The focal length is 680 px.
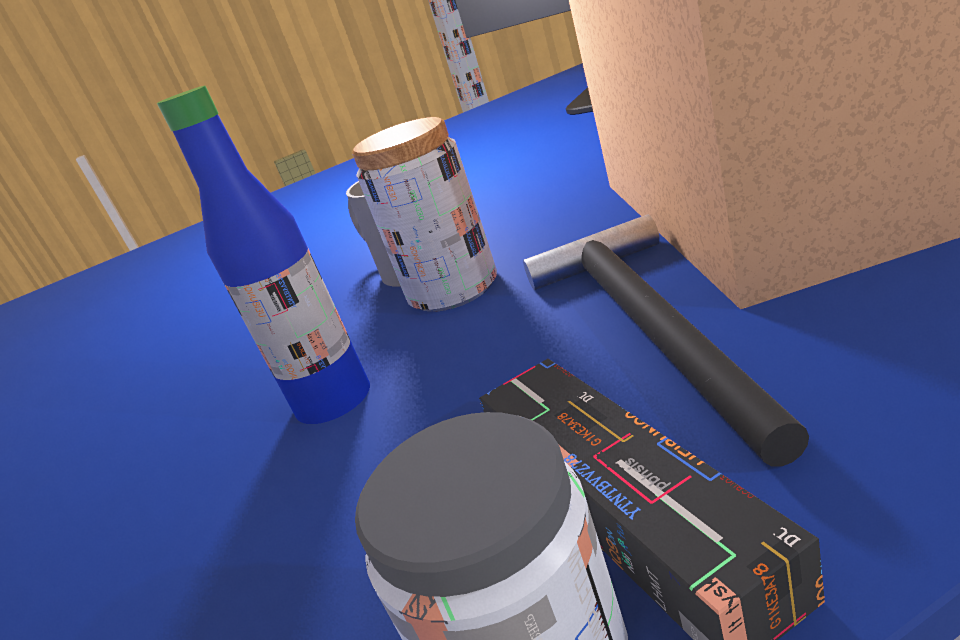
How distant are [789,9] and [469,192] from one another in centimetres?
26.9

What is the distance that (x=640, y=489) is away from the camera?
294 millimetres

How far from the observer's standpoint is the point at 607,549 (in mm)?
311

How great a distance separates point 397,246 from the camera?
0.559m

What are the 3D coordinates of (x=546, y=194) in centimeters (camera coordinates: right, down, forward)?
(7.4, -13.9, 75.9)

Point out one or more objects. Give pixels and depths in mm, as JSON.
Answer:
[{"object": "jar", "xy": [485, 537], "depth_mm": 206}, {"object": "box", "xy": [673, 515], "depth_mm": 277}]

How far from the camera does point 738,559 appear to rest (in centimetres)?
25.1

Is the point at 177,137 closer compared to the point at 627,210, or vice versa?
the point at 177,137

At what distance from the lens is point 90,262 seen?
12.615 feet

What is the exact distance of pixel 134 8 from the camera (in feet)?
10.164

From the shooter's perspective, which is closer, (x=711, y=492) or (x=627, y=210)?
(x=711, y=492)

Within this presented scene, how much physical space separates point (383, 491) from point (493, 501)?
4.3 centimetres

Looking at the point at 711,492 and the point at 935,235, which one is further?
the point at 935,235

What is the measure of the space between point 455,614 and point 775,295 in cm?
33.5

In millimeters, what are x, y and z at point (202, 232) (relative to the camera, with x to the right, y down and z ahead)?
(-440, -139, 1085)

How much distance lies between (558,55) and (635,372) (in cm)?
281.1

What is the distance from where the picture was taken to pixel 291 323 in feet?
1.483

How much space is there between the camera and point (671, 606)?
0.272 metres
